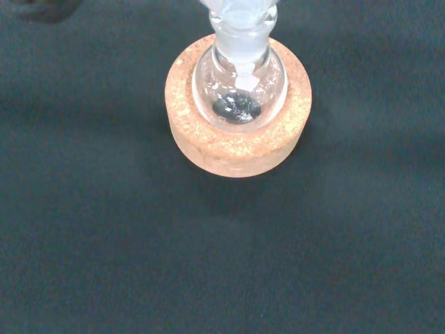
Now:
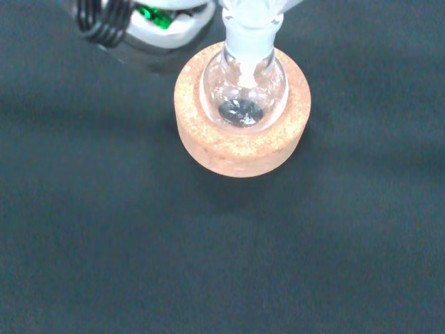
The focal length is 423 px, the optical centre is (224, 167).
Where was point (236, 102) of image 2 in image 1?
[230, 100]
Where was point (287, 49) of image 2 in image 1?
[286, 39]
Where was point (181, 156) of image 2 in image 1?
[174, 155]
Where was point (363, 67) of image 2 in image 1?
[366, 58]
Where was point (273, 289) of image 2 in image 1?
[272, 297]
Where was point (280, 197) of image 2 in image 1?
[279, 198]
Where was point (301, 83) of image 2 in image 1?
[301, 77]
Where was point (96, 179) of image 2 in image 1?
[83, 180]
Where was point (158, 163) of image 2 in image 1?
[149, 163]
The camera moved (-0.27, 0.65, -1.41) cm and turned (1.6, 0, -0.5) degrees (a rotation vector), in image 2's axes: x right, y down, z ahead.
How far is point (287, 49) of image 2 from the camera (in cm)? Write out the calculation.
Same point in image 1: (286, 39)
Lens distortion: small
Corrected for the turn = (286, 39) rotated by (-1.6, 0, 0.5) degrees = (287, 52)
Shift in y = 52 − 49 = 3 px, too small to triangulate
Depth ≈ 28.8 cm
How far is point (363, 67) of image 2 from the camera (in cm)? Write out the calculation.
Same point in image 1: (366, 58)
Lens distortion: small
Corrected for the turn = (366, 58) rotated by (-1.6, 0, 0.5) degrees = (366, 72)
Shift in y = 72 − 67 = 5 px, too small to triangulate
Depth ≈ 28.5 cm
